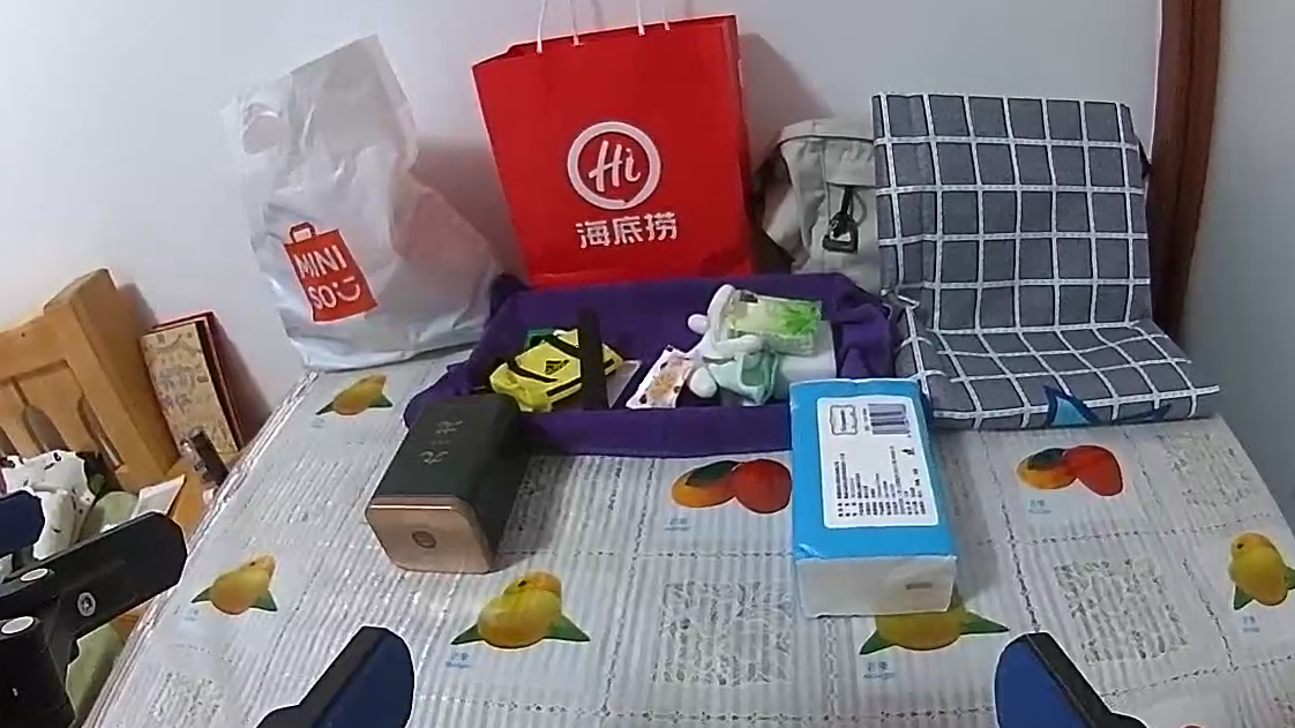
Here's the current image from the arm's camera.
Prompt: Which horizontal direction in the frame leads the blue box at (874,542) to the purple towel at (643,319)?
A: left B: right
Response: A: left

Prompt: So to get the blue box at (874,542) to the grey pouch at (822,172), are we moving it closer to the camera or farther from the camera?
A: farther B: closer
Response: A: farther

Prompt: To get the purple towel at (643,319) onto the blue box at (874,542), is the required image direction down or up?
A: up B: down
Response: B: down

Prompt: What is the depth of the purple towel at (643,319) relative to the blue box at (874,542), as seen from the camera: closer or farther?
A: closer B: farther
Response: B: farther

